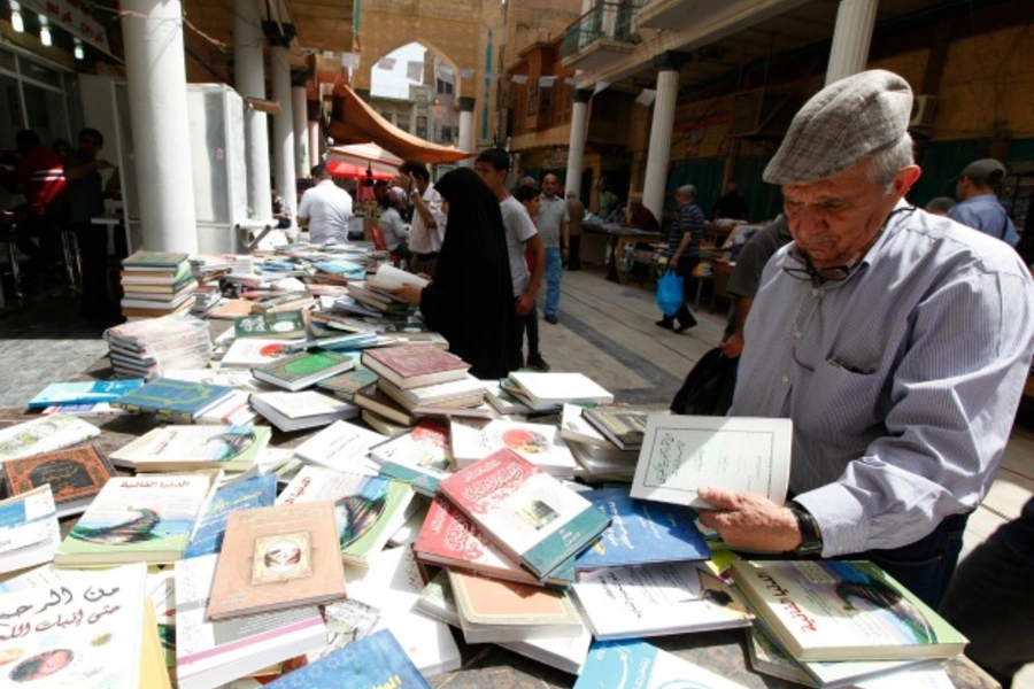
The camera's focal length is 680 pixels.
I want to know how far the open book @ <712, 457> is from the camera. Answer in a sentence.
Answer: It's 87.1 cm away.
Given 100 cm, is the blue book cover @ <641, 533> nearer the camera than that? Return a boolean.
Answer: True
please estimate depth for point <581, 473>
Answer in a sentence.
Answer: The depth is 105.5 cm.
